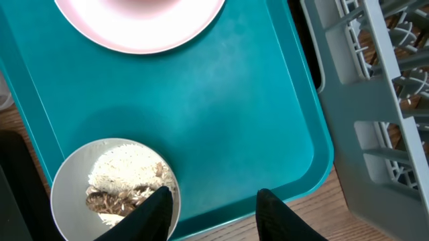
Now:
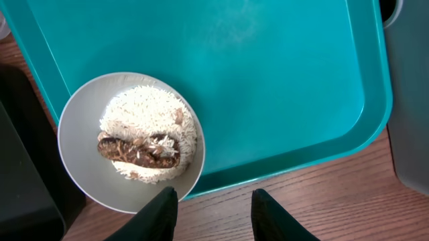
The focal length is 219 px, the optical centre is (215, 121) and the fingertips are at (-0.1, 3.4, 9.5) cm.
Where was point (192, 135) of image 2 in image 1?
[171, 185]
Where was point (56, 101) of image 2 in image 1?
[50, 162]
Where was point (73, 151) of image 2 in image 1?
[63, 206]
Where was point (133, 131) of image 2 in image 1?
[118, 185]
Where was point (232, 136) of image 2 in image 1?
[206, 184]
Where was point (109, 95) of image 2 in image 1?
[98, 154]
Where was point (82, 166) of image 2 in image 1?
[71, 220]
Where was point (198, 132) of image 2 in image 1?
[175, 182]
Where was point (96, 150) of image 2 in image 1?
[85, 204]
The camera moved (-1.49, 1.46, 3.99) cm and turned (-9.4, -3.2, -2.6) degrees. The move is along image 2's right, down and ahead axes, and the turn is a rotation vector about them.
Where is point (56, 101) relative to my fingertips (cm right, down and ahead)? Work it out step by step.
Same point in image 1: (50, 162)
Lens distortion: small
Without the rotation = (50, 162) rotated by (9.4, 3.2, 2.6) degrees = (70, 118)
Shift in y = 118 - 101 = 17 px
Pixels from centre = 118 - 121 = -3 px
Depth = (focal length · move down - pixels from centre · move ahead) / shift = (219 · 1.46 - (-3) · 3.99) / 17 = (319.74 - (-11.97)) / 17 = 331.71 / 17 = 19.5 cm
Right of the camera = (x - centre x) · depth / focal length = (56 - 215) · 19.5 / 219 = -14.2 cm
Down from the camera = (y - centre y) · depth / focal length = (101 - 121) · 19.5 / 219 = -1.8 cm
Offset = (right, down, depth) - fingertips = (-14.2, -1.8, 19.5) - (-0.1, 3.4, 9.5) = (-14.1, -5.2, 10.0) cm
Would the fingertips close on that exact spot? no
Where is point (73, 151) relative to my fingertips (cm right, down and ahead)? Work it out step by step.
Same point in image 1: (63, 206)
Lens distortion: small
Without the rotation = (63, 206) rotated by (9.4, 3.2, 2.6) degrees = (84, 159)
Shift in x = 84 - 73 = 11 px
Pixels from centre = 84 - 215 = -131 px
Depth = (focal length · move right - pixels from centre · move ahead) / shift = (219 · (-1.49) - (-131) · 3.99) / 11 = (-326.31 - (-522.69)) / 11 = 196.38 / 11 = 17.9 cm
Right of the camera ≈ -11.8 cm
Down from the camera ≈ 2.5 cm
Offset = (right, down, depth) - fingertips = (-11.8, 2.5, 17.9) - (-0.1, 3.4, 9.5) = (-11.7, -0.9, 8.4) cm
Would the fingertips close on that exact spot? no
